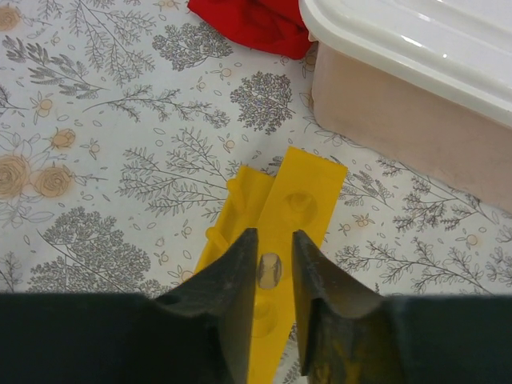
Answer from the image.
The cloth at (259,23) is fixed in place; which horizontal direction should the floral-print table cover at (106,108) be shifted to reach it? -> right
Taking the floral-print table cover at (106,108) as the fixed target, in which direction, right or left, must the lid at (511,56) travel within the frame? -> left
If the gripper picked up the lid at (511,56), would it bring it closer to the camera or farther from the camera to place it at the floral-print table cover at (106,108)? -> farther
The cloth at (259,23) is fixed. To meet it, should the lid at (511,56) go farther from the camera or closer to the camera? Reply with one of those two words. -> farther
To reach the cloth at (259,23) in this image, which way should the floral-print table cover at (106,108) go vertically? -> up
